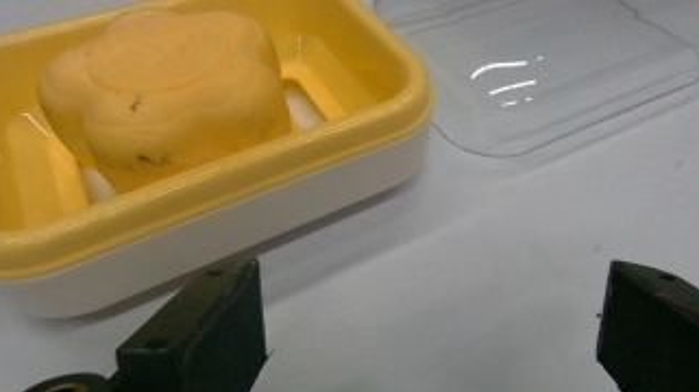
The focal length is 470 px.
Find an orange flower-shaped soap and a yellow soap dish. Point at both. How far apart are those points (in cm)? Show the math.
Orange flower-shaped soap: at (168, 88), depth ≈ 11.5 cm
Yellow soap dish: at (393, 120), depth ≈ 12.8 cm
Difference across the image ≈ 5.5 cm
Depth difference = 12.8 − 11.5 = 1.3 cm
Distance = √(difference across the image² + depth difference²) = √(5.5² + 1.3²) = 5.7 cm
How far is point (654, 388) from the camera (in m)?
0.08
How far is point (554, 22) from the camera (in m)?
0.22
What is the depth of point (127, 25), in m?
0.13
